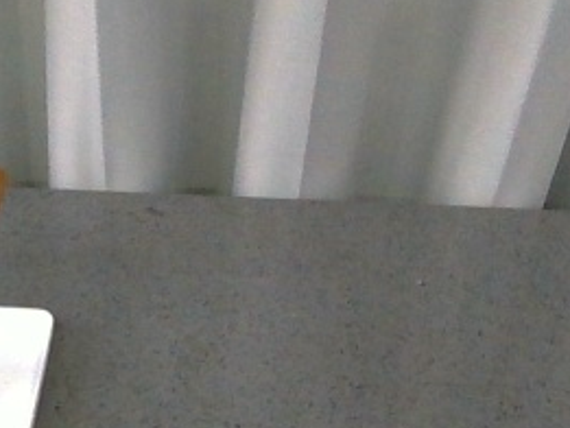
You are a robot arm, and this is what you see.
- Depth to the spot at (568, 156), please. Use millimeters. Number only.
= 738
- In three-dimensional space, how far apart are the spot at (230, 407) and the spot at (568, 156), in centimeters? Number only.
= 39.2
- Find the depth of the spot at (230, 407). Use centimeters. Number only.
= 48.5
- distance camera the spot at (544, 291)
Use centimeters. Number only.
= 62.3
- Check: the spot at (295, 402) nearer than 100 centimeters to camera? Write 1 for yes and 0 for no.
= 1
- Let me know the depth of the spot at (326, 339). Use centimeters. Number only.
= 54.7
